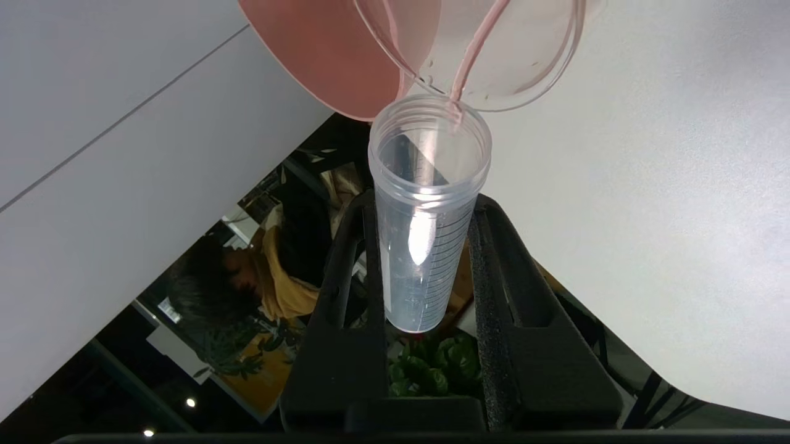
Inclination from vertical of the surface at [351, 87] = 17 deg
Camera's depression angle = 17 deg
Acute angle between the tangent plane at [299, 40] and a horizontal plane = 75 deg
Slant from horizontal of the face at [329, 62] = 73 deg
